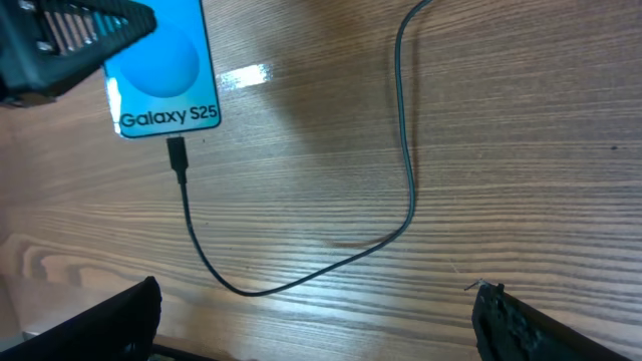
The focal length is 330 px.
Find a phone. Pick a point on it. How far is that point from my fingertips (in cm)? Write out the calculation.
Where the fingertips would meet: at (317, 299), depth ≈ 9.5 cm
Phone: at (158, 74), depth ≈ 21.7 cm
Forward = object depth - fingertip depth = 21.7 - 9.5 = 12.2 cm
Right of the fingertips ≈ -10.6 cm
Down from the fingertips ≈ -10.5 cm
Total distance = sqrt(forward^2 + right^2 + down^2) = sqrt(12.2^2 + (-10.6)^2 + (-10.5)^2) = 19.3 cm
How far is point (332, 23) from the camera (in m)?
0.275
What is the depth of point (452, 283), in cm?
28.0
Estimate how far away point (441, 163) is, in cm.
26.2
